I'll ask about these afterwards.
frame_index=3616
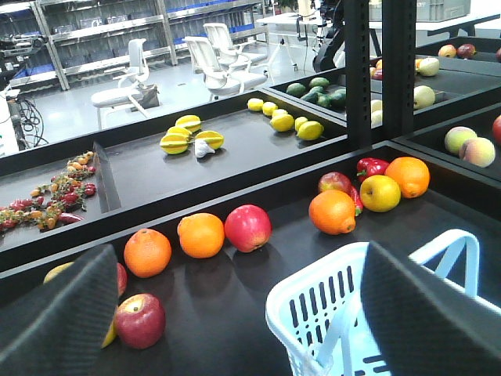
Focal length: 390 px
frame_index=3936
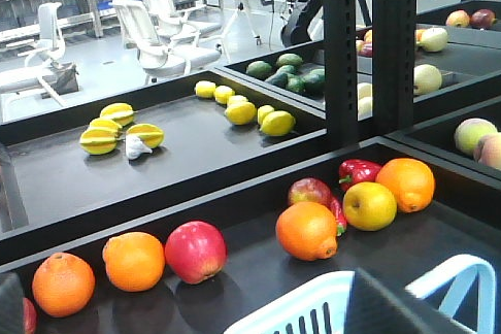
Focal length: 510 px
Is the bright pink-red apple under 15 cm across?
Yes.
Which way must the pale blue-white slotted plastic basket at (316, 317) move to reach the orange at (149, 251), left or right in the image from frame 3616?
Left.
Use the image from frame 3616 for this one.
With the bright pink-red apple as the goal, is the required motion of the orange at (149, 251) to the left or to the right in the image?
Right.
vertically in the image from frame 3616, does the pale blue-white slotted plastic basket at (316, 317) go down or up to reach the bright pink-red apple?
Up.
